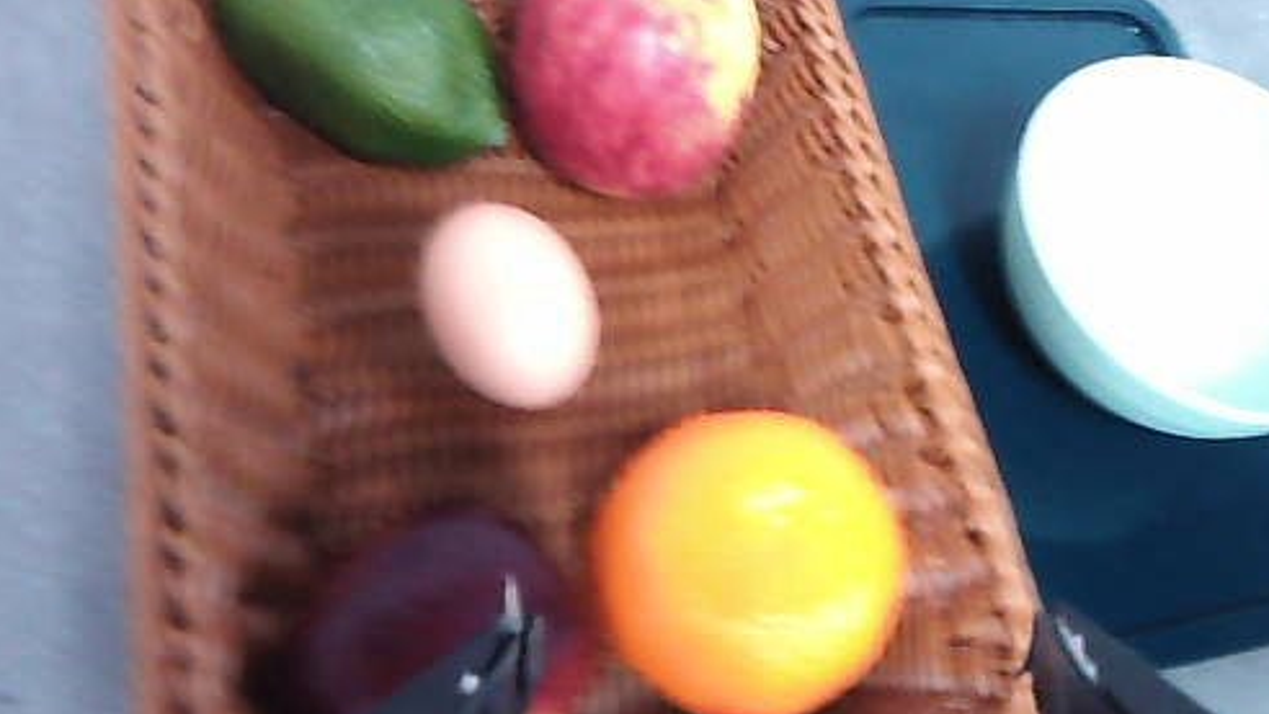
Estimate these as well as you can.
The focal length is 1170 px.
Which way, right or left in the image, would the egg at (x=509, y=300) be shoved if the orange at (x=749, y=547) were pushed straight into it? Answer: left
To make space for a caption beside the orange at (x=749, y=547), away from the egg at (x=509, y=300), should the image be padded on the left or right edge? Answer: right
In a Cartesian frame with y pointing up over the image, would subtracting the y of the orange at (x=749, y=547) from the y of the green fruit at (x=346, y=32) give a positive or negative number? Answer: positive
